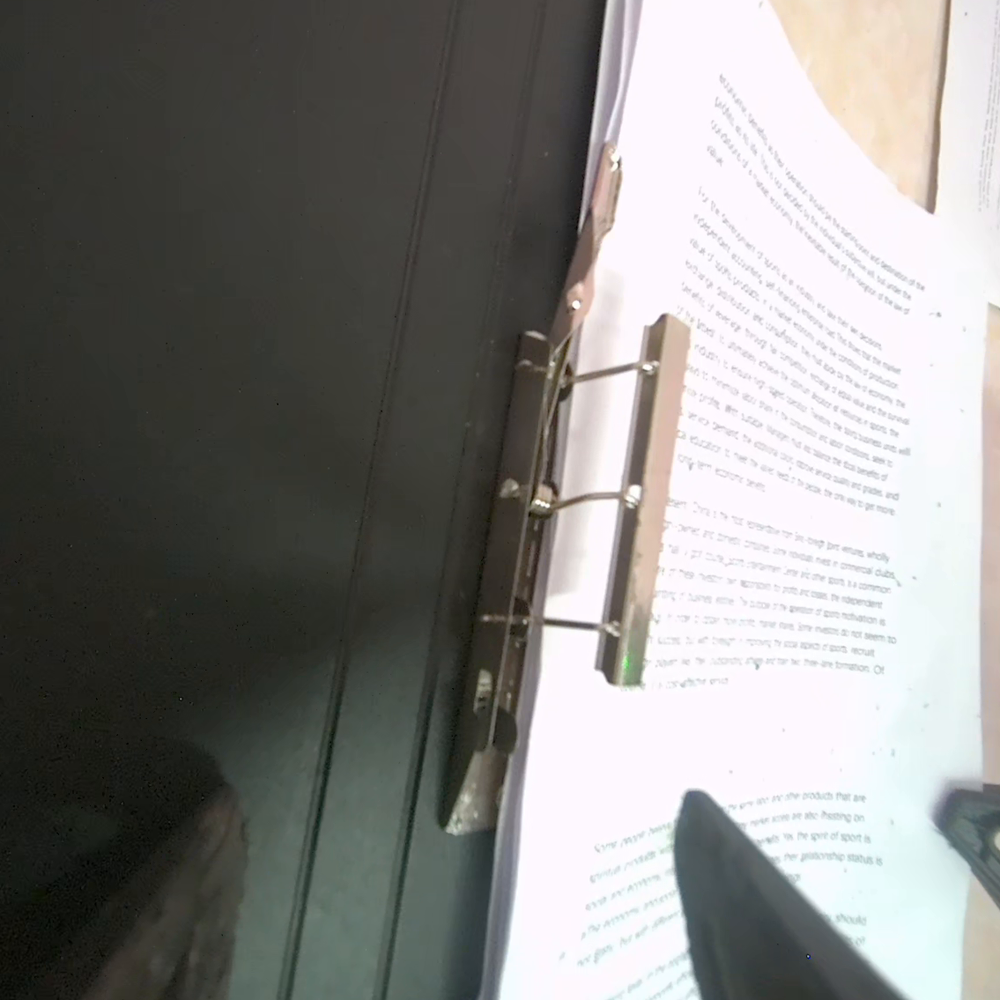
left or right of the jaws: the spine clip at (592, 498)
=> right
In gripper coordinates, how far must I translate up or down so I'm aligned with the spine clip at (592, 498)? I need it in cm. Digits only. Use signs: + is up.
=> 3.2
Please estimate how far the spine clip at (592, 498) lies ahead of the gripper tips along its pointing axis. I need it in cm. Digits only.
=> 4.2
